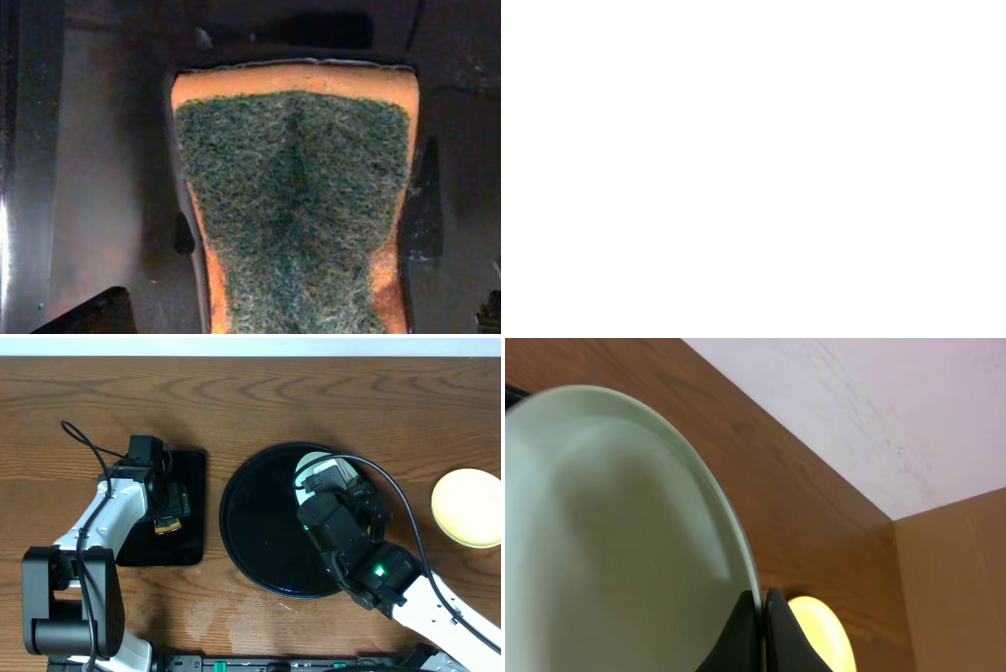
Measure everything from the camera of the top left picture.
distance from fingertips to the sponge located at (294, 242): 1.8 centimeters
